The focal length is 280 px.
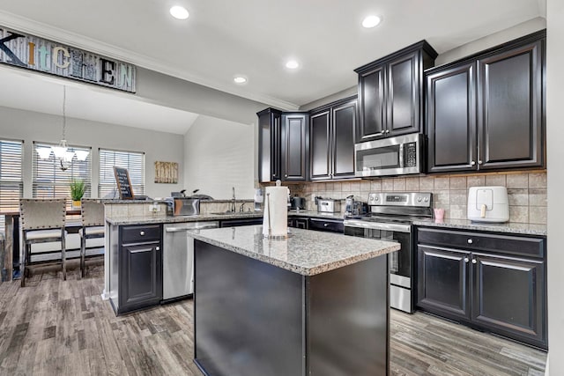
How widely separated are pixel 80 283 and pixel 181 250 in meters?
1.78

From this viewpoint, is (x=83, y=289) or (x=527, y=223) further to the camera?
(x=83, y=289)

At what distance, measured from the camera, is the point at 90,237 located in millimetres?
4121

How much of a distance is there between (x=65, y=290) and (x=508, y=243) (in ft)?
15.0

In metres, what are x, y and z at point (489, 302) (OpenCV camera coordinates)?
(1.64, 0.91, 2.19)

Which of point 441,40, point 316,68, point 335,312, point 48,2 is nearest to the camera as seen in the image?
point 335,312

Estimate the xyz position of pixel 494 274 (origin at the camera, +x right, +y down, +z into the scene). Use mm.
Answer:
(1664, 675, 2162)

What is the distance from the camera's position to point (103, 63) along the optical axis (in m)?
2.86

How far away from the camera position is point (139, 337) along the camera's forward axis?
2215 millimetres

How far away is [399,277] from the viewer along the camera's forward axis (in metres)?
2.72

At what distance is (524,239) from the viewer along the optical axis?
6.65 feet

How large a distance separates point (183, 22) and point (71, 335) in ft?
9.00

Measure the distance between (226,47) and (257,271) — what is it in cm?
234

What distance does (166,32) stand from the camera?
2486 mm

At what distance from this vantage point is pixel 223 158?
584 centimetres

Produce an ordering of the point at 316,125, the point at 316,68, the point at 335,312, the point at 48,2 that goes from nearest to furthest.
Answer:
the point at 335,312
the point at 48,2
the point at 316,68
the point at 316,125

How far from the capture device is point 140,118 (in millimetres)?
6094

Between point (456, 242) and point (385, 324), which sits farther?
point (456, 242)

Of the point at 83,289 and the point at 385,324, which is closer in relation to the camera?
the point at 385,324

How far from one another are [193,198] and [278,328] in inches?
100

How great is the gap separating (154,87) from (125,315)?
8.21ft

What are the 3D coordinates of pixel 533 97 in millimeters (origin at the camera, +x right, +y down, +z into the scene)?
(1955, -705, 2148)

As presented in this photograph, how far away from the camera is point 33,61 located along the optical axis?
2.46 m
